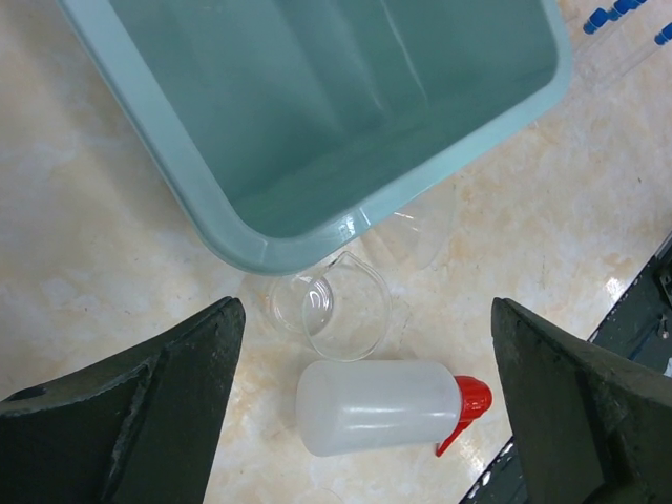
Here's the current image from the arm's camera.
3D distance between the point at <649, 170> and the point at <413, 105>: 361 mm.
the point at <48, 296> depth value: 257 mm.
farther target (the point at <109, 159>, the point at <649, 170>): The point at <649, 170>.
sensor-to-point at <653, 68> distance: 515 mm.
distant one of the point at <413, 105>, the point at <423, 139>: The point at <413, 105>.
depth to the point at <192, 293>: 289 mm.
